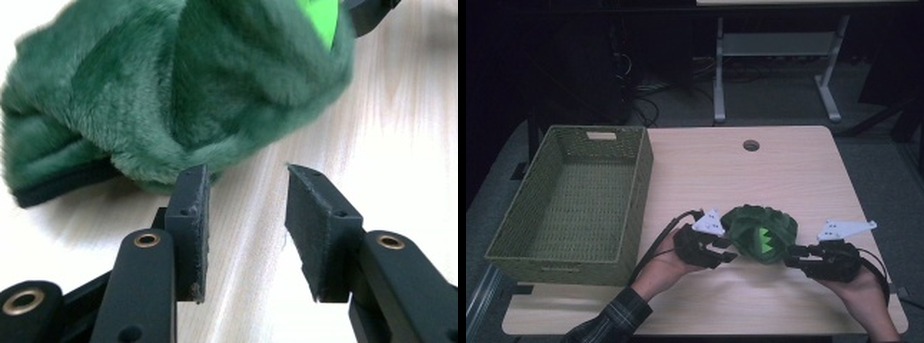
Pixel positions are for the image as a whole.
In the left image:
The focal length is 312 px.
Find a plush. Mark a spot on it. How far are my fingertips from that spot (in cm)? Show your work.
Where the fingertips would meet: pixel (248, 192), depth: about 11.4 cm
Plush: pixel (169, 92), depth: about 14.2 cm
Ahead = object depth - fingertip depth = 14.2 - 11.4 = 2.8 cm
Right of the fingertips: about -3.4 cm
Down from the fingertips: about -4.4 cm
Total distance = sqrt(ahead^2 + right^2 + down^2) = sqrt(2.8^2 + (-3.4)^2 + (-4.4)^2) = 6.2 cm
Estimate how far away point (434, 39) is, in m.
0.260
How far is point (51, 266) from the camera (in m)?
0.149
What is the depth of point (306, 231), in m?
0.087
